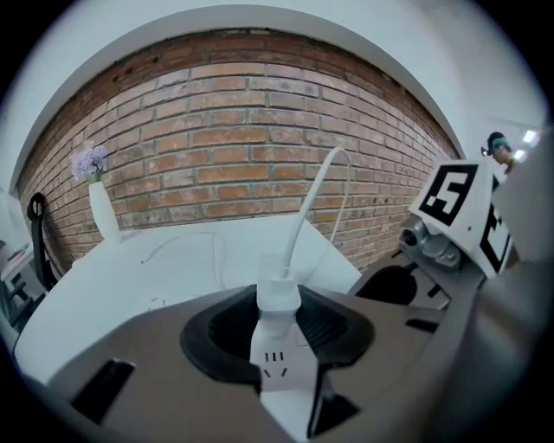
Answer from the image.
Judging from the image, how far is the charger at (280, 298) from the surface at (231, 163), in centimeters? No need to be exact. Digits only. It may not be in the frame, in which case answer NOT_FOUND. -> 41
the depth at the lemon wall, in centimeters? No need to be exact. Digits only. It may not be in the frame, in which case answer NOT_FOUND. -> NOT_FOUND
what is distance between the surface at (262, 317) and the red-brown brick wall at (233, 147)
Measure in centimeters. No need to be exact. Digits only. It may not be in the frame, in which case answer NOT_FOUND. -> 43
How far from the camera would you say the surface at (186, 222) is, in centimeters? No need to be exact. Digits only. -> 42
